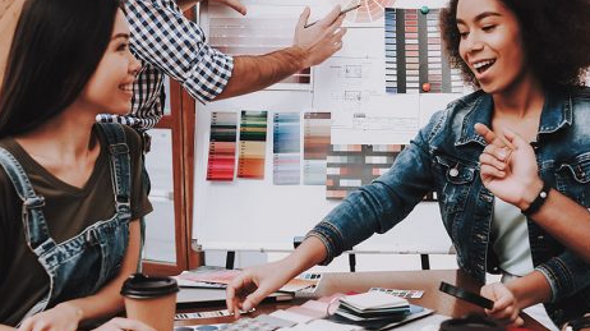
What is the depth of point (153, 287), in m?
1.210
